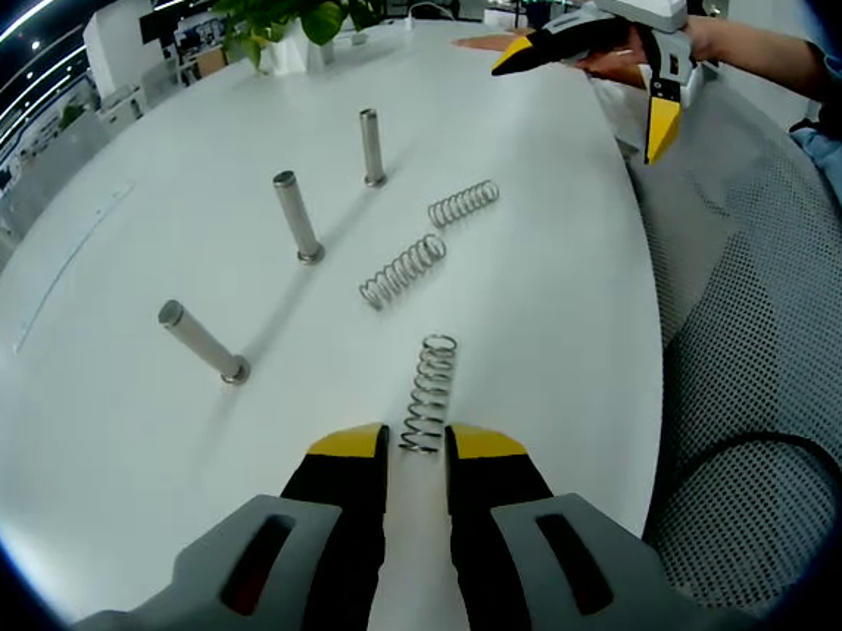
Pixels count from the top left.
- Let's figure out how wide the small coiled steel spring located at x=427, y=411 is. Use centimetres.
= 1.7
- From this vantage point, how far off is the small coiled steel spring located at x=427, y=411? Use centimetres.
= 13.0
